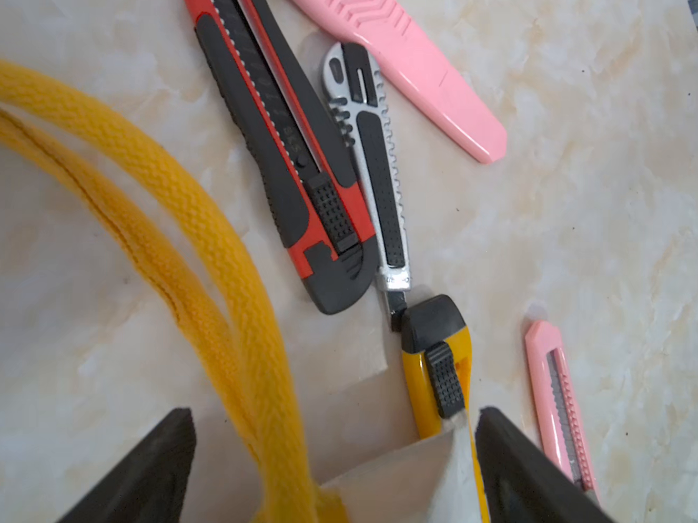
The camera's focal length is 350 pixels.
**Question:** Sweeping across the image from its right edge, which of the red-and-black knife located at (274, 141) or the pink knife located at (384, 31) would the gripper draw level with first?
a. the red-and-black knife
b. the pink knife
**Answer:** b

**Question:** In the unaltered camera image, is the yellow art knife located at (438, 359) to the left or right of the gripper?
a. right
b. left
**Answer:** a

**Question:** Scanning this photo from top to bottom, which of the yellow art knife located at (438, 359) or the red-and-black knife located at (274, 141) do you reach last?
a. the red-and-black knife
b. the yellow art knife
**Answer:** b

